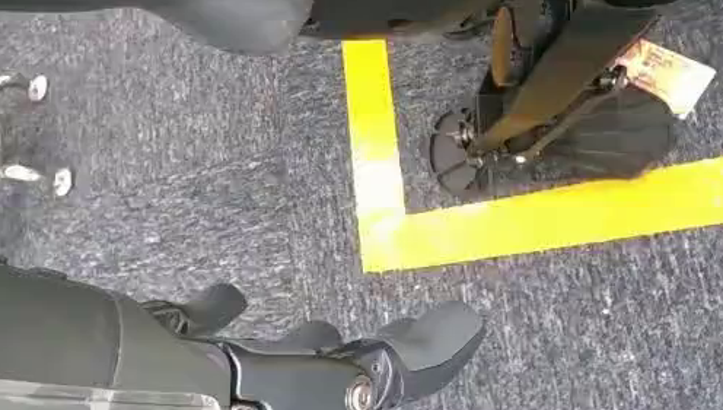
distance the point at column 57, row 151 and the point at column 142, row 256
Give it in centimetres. Around 28.6 centimeters.
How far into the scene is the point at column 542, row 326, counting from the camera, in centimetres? 67.0 centimeters, roughly.
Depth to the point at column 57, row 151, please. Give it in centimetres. Depth: 105.2 centimeters.
